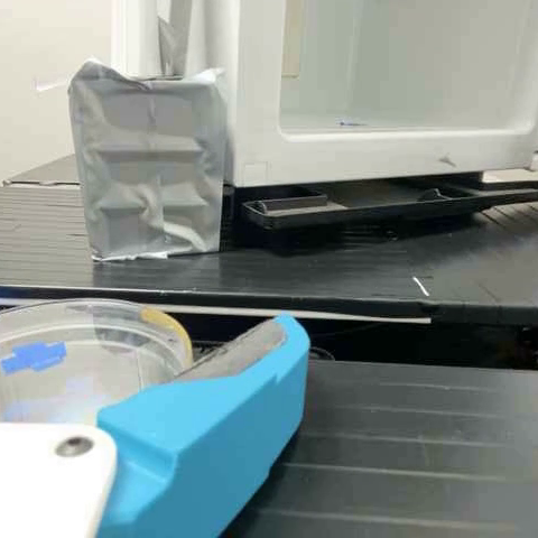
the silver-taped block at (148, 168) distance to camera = 31.1 cm
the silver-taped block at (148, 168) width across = 9.2 cm
